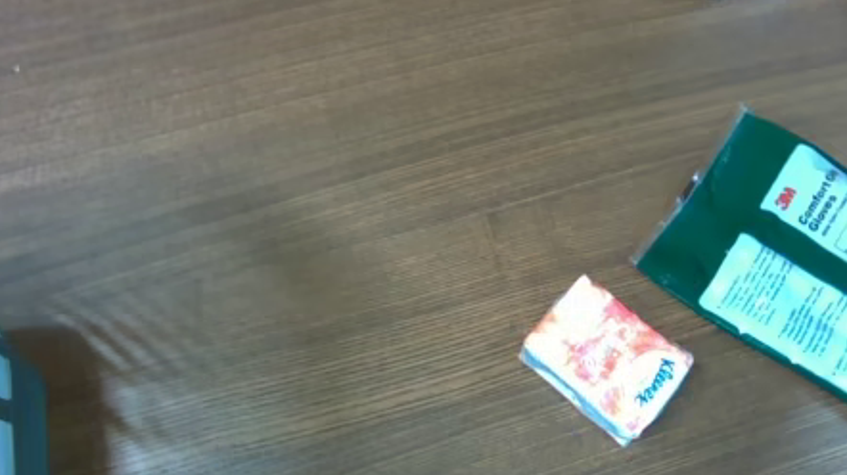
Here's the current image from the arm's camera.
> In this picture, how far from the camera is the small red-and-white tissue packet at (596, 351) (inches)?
12.4 in
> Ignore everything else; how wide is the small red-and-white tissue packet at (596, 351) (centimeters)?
7.3 cm
